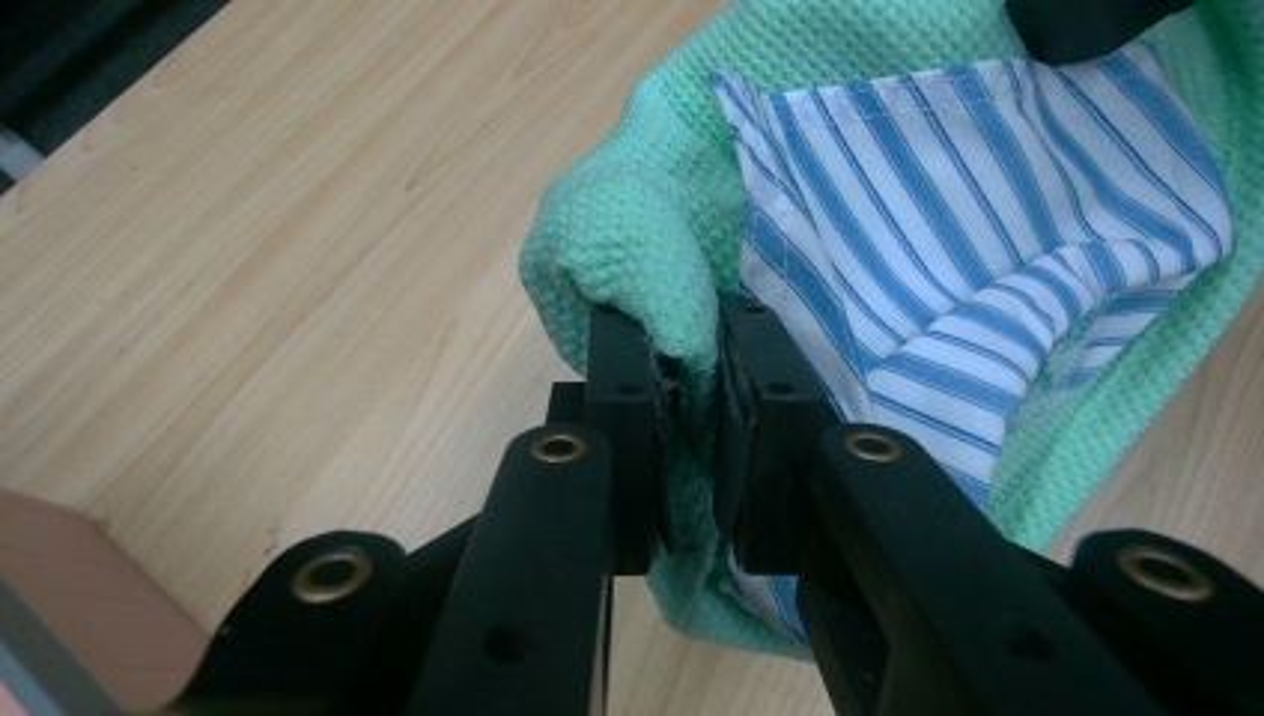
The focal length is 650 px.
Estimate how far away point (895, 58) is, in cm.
11.3
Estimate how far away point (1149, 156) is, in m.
0.127
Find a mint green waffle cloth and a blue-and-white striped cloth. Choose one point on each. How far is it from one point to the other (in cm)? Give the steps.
Mint green waffle cloth: at (633, 243), depth: about 9.4 cm
Blue-and-white striped cloth: at (988, 204), depth: about 11.6 cm
Gap across the image: about 6.5 cm
Depth gap = 11.6 - 9.4 = 2.2 cm
Distance = sqrt(gap across the image^2 + depth gap^2) = sqrt(6.5^2 + 2.2^2) = 6.9 cm
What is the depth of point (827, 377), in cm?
10.7
